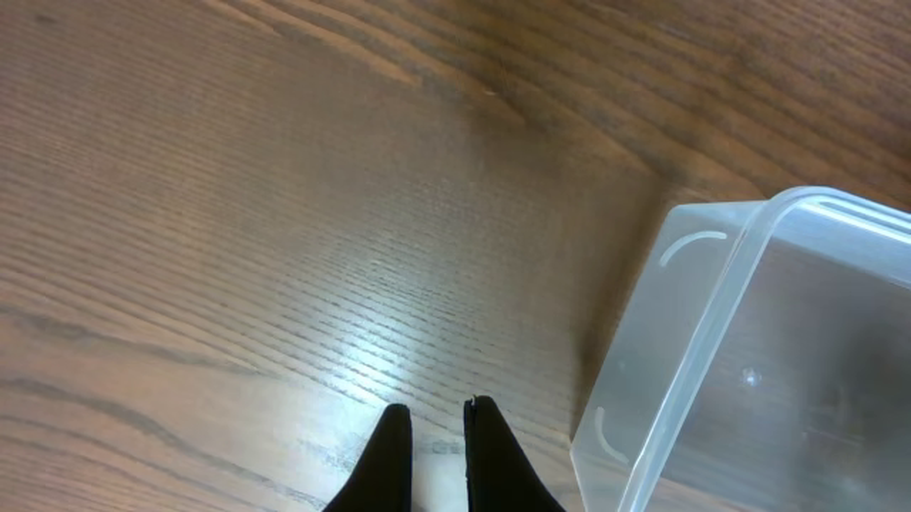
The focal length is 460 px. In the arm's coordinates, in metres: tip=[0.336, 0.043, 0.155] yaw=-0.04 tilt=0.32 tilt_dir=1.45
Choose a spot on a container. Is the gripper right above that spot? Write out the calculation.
Container: at (748, 414)
Going straight down, the gripper lands at: (450, 276)
Gap right in the image ≈ 0.178 m
Gap up in the image ≈ -0.083 m
Image right, in the arm's axes = (cos(yaw), sin(yaw)) = (cos(-0.04), sin(-0.04)) = (0.999, -0.040)
Image up, in the arm's axes = (-sin(yaw), cos(yaw)) = (0.040, 0.999)
Move = gap right × image right + gap up × image up = 0.178 × (0.999, -0.040) + (-0.083) × (0.040, 0.999) = (0.175, -0.090) m
New position = tip + move = (0.336, 0.043) + (0.175, -0.090) = (0.511, -0.047) m
Length of the move = √(0.175² + (-0.090)²) = 0.197 m
Lined up (within 0.02 m)? 0.197 ≥ 0.02, so no
